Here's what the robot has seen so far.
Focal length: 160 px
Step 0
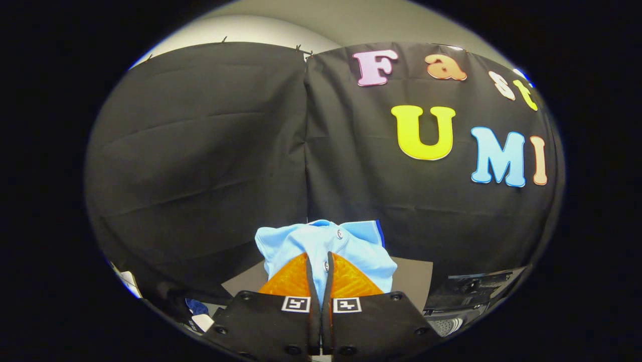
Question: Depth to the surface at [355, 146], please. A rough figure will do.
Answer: 0.78 m

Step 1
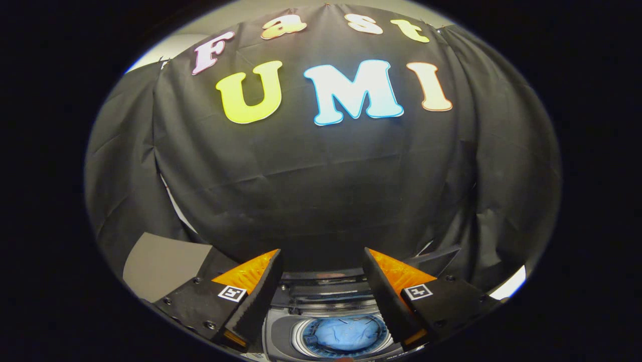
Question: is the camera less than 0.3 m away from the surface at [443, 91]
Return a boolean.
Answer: false

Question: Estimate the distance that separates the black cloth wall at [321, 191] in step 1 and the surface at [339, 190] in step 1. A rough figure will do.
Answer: 0.07 m

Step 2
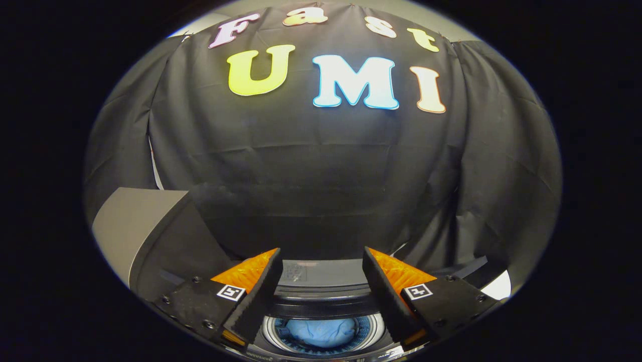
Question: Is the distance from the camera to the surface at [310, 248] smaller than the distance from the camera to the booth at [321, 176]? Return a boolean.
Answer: false

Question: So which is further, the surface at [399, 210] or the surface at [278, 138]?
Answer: the surface at [399, 210]

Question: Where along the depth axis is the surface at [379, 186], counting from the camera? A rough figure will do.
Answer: 0.69 m

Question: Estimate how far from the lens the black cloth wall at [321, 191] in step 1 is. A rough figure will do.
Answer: 0.68 m

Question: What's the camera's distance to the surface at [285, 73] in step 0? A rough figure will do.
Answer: 0.70 m

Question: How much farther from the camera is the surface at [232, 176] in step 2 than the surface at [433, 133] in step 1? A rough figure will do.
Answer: 0.10 m

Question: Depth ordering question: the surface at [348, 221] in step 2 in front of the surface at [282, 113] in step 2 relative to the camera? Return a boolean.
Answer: false

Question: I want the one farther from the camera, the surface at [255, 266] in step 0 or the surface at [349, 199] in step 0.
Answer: the surface at [349, 199] in step 0

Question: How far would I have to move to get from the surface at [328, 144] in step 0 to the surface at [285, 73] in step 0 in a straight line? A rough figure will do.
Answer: 0.55 m

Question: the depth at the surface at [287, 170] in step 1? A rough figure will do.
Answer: 0.65 m

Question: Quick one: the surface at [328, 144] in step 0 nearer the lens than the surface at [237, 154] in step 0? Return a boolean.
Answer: false

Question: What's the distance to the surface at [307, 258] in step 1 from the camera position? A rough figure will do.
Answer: 0.84 m

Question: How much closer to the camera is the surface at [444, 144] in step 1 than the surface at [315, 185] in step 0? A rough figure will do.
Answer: 0.34 m

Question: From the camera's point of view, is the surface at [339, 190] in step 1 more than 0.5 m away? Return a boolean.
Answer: true

